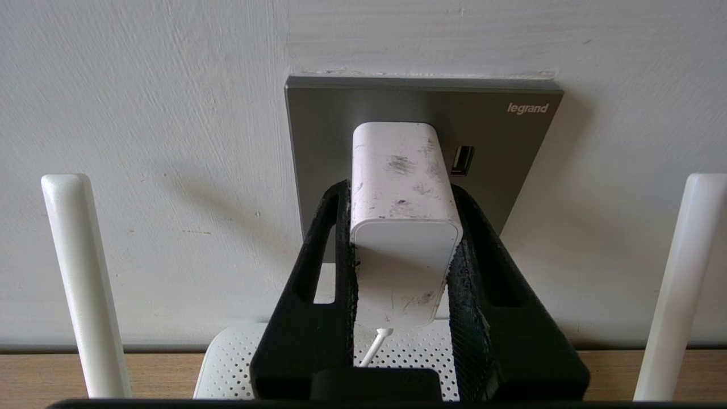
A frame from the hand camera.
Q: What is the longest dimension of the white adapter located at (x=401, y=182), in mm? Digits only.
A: 69
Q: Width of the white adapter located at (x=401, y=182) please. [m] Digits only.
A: 0.028
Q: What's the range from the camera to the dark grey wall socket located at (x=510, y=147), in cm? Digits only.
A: 13.0
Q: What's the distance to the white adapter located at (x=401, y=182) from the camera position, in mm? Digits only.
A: 103
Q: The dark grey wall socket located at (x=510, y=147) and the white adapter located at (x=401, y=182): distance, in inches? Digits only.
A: 2.0
